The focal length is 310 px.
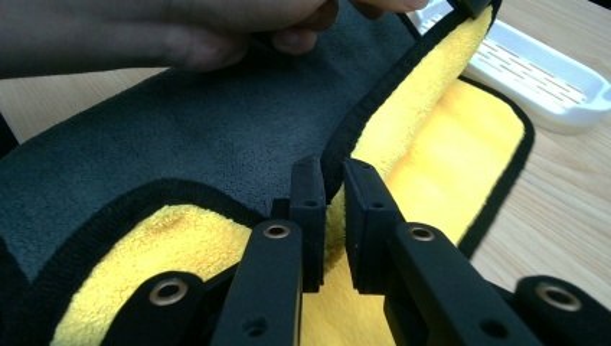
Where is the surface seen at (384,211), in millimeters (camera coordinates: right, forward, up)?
(19, 77, -9)

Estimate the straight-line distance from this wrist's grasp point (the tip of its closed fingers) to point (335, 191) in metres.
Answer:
0.006

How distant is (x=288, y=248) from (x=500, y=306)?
3.9cm

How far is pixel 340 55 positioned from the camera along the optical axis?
0.204 m

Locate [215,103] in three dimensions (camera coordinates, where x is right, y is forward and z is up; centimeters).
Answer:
(-4.8, 16.6, 3.7)

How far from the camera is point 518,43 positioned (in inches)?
10.48

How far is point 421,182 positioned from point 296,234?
0.126 metres

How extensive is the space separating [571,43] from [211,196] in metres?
0.403

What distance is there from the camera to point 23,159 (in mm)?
132

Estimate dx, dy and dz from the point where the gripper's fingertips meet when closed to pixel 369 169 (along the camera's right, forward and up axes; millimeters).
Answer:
(12, -12, 8)

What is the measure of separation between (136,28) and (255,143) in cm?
6.9

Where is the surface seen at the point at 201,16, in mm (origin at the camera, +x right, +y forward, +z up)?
(-43, 129, 65)

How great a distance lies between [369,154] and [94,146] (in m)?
0.115

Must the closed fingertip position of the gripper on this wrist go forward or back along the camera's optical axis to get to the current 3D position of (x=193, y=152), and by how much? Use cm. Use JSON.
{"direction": "forward", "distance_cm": 3.1}

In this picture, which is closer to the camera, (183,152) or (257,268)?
(257,268)

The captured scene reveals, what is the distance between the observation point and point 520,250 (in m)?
0.167

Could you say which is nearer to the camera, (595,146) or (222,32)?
(222,32)

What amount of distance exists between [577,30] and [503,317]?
17.45 inches

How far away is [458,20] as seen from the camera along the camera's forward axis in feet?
0.627

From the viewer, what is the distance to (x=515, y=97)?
233mm

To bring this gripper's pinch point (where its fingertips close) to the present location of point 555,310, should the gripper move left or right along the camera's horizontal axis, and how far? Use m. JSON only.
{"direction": "right", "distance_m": 0.034}

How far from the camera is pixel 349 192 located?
0.303ft

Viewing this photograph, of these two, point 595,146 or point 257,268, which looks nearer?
point 257,268

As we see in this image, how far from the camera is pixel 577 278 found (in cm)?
16.1

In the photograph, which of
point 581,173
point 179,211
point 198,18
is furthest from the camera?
point 581,173

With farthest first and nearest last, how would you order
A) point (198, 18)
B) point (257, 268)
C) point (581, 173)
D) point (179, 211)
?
point (581, 173) → point (198, 18) → point (179, 211) → point (257, 268)

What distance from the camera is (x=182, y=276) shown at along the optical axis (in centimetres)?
6.2
